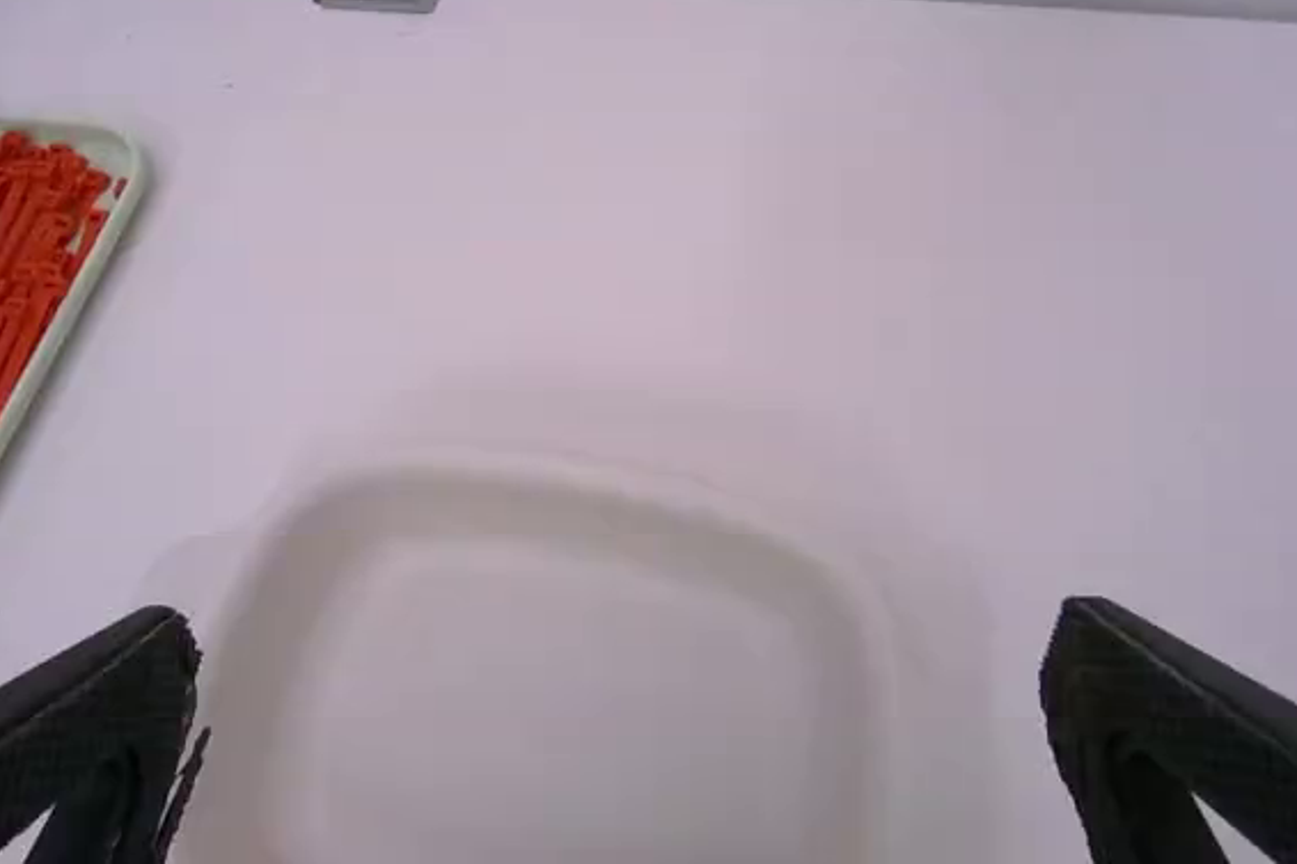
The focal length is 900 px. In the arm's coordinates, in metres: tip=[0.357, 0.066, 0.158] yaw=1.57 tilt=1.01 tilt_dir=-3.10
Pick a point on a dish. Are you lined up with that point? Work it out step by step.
Dish: pixel (569, 487)
Where the gripper would land if it went straight down: (672, 792)
Gap right in the image ≈ -0.028 m
Gap up in the image ≈ 0.081 m
Image right, in the arm's axes = (cos(yaw), sin(yaw)) = (cos(1.57), sin(1.57)) = (0.001, 1.000)
Image up, in the arm's axes = (-sin(yaw), cos(yaw)) = (-1.000, 0.001)
Move = gap right × image right + gap up × image up = -0.028 × (0.001, 1.000) + 0.081 × (-1.000, 0.001) = (-0.081, -0.028) m
New position = tip + move = (0.357, 0.066) + (-0.081, -0.028) = (0.276, 0.038) m
Length of the move = √((-0.081)² + (-0.028)²) = 0.086 m
Lined up (within 0.02 m)? 0.086 ≥ 0.02, so no
